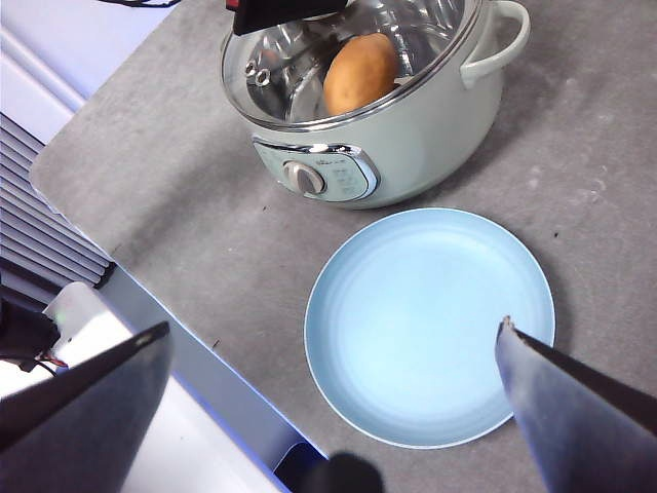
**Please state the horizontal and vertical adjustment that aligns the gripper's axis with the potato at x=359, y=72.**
22 millimetres right; 66 millimetres up

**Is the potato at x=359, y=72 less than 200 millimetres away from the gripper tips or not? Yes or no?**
no

